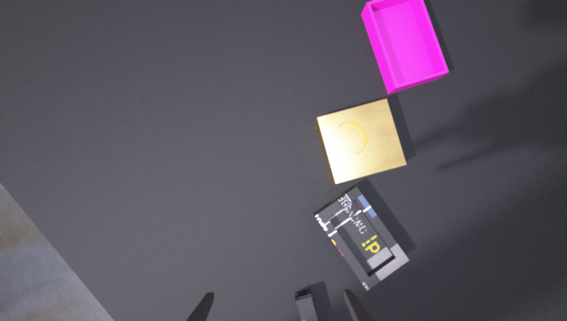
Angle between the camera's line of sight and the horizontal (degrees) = 86°
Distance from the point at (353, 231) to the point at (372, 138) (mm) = 91mm
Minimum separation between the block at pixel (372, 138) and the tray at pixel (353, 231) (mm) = 7mm
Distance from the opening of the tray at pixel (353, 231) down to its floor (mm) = 8mm
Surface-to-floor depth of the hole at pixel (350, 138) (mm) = 9mm
